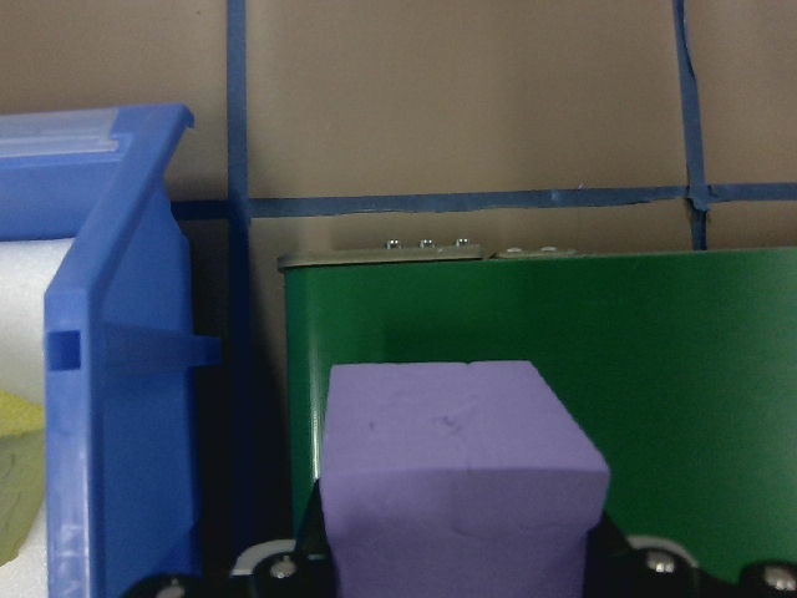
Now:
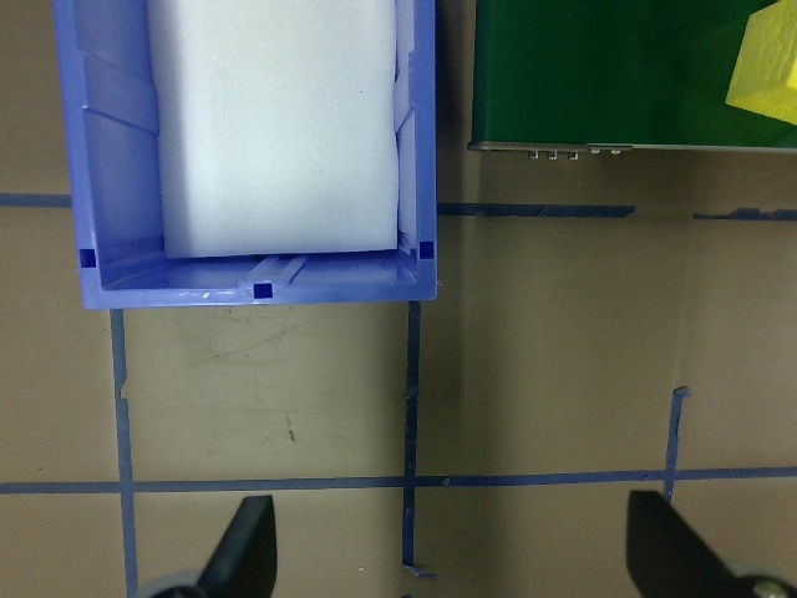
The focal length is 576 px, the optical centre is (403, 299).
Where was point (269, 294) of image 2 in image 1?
out of view
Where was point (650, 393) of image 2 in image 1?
out of view
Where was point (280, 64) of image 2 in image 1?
out of view
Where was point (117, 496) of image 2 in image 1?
out of view
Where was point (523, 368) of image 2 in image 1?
out of view
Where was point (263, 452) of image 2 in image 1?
out of view
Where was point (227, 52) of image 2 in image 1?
out of view
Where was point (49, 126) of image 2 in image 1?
out of view
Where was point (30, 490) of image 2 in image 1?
out of view
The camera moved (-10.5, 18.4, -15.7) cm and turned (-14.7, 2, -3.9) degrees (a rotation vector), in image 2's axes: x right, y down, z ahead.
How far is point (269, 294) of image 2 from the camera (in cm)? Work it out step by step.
In image 1: out of view, so can't triangulate
Depth ≈ 33.6 cm
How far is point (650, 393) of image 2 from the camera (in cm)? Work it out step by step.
In image 1: out of view, so can't triangulate
Depth ≈ 51.8 cm
